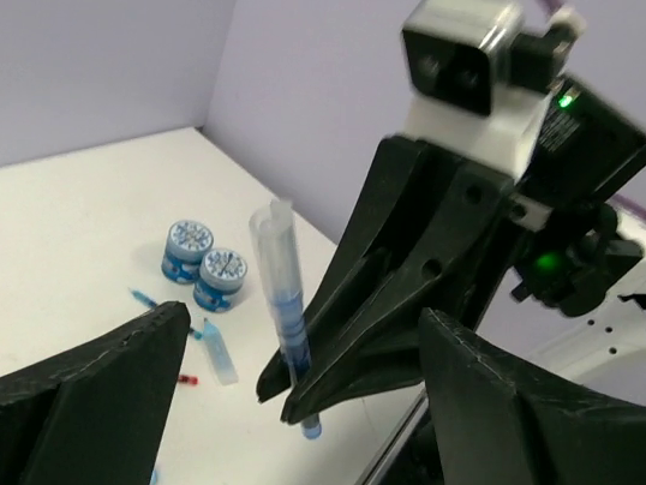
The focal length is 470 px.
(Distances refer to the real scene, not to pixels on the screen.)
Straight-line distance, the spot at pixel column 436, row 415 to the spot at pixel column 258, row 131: 0.902m.
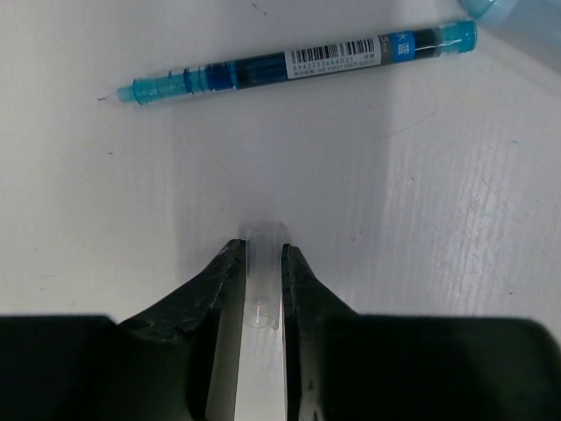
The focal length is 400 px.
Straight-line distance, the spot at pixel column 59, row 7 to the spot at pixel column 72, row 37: 0.009m.
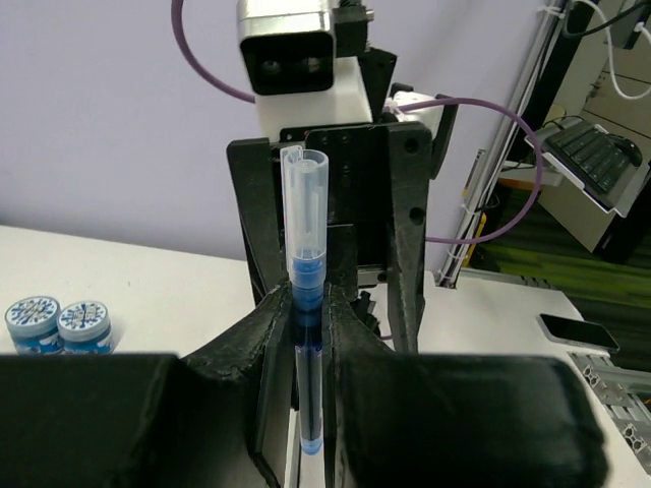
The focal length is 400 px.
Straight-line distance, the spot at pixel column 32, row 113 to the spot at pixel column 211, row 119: 0.335m.
